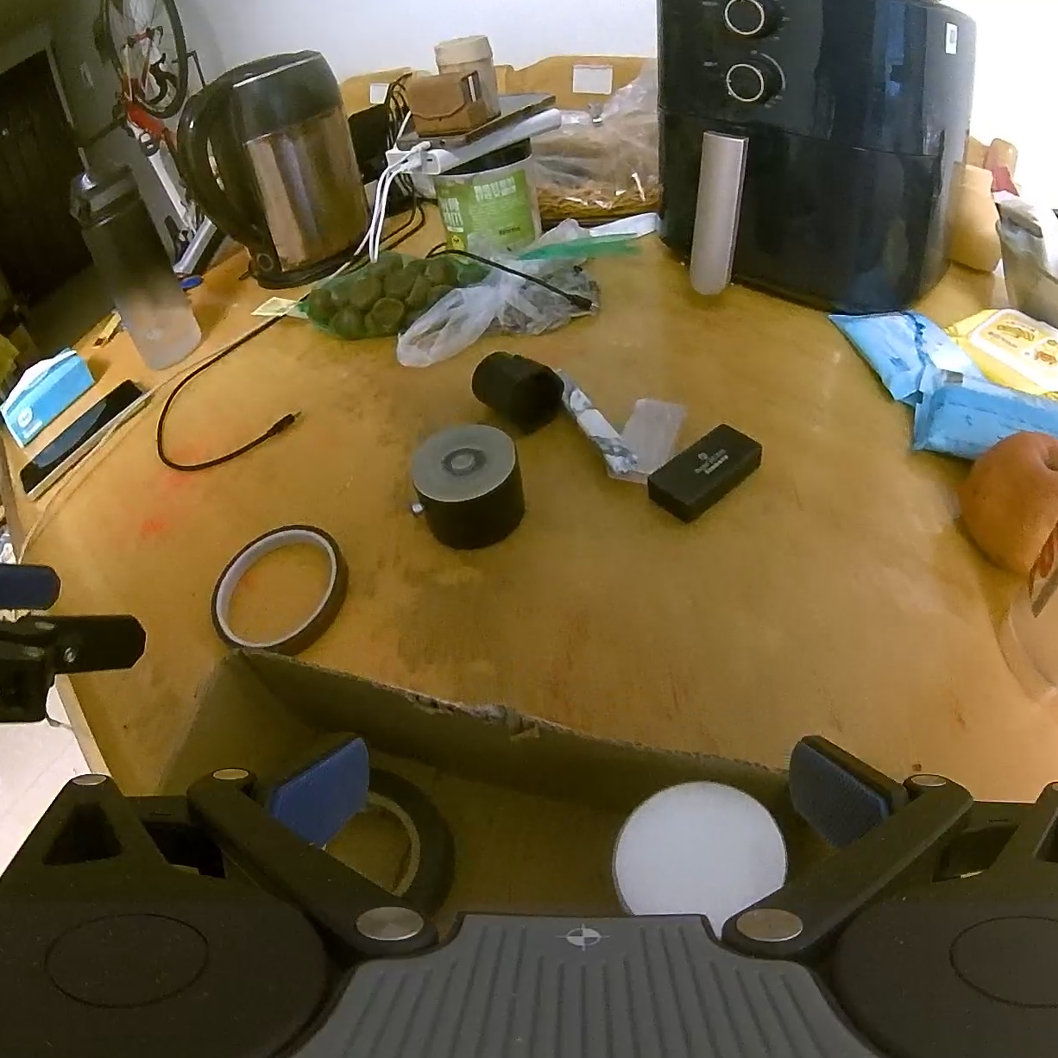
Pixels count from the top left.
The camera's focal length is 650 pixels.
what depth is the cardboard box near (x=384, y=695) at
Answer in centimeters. 22.0 cm
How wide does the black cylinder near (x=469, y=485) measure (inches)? 2.2 in
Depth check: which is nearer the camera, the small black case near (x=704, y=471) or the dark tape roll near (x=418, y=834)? the dark tape roll
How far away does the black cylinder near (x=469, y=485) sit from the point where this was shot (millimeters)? 326 mm
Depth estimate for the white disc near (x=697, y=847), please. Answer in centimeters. 18.3 cm
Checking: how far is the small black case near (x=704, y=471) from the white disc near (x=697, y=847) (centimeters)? 22.3 cm
